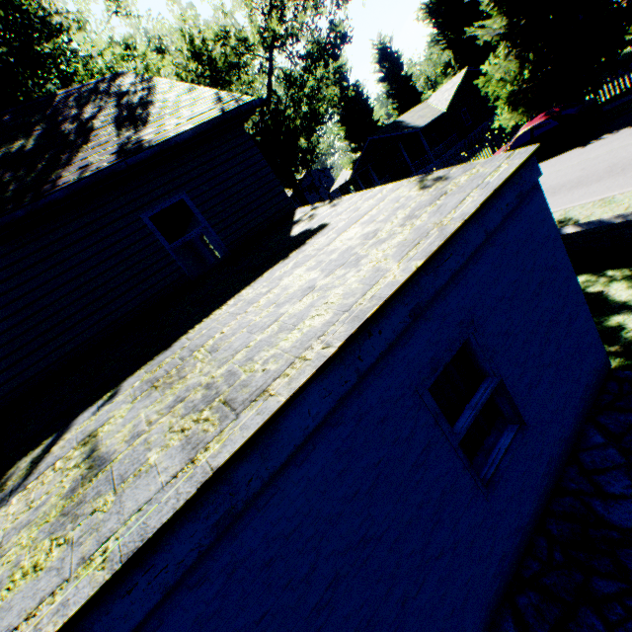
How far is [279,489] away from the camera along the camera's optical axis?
216cm

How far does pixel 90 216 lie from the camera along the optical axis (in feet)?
19.1

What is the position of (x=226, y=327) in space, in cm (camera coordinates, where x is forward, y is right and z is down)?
(356, -101, 13)

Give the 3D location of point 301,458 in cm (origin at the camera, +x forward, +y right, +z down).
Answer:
(225, -10, 102)

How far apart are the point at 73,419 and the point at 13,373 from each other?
2958 millimetres

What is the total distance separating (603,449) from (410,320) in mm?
3397

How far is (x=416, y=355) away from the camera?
9.23 feet

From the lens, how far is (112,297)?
5.95 metres

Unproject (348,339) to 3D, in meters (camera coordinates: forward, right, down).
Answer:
(2.30, 0.23, 0.17)

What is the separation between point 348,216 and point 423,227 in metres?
1.94

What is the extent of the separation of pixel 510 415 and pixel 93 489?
13.3ft

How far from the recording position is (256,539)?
81.7 inches

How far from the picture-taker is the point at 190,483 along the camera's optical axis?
1826 millimetres

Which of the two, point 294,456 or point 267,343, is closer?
point 294,456

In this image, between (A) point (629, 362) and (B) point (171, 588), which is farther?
(A) point (629, 362)

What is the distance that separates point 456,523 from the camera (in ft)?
9.87

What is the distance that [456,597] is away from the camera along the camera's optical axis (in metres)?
2.98

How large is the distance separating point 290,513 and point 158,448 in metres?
1.04

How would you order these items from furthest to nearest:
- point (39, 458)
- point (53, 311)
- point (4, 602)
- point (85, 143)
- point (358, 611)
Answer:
1. point (85, 143)
2. point (53, 311)
3. point (39, 458)
4. point (358, 611)
5. point (4, 602)

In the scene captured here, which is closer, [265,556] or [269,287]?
[265,556]

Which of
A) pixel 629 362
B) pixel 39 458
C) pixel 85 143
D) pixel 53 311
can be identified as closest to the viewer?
pixel 39 458

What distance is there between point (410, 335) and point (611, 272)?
20.7 ft

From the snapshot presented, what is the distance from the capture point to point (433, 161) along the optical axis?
30.6 meters
